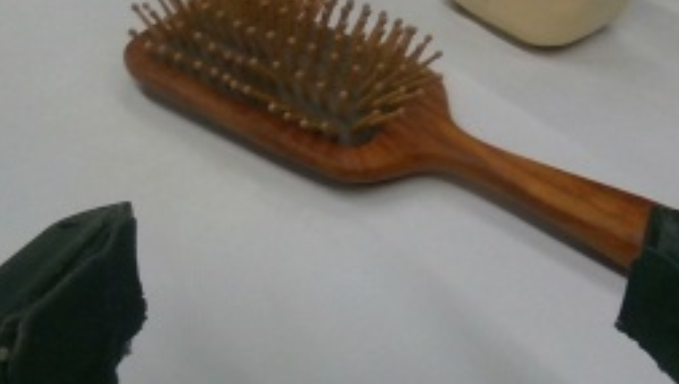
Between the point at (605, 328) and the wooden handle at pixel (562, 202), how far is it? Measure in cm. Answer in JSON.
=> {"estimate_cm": 4.4}
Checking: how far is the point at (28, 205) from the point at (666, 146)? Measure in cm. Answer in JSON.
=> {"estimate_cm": 25.9}
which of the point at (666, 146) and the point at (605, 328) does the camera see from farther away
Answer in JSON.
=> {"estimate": "point at (666, 146)"}
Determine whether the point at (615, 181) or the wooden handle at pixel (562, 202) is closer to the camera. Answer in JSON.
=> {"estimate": "wooden handle at pixel (562, 202)"}
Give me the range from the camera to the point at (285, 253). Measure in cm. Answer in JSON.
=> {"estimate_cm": 19.1}
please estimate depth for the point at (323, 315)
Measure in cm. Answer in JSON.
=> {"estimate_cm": 17.5}
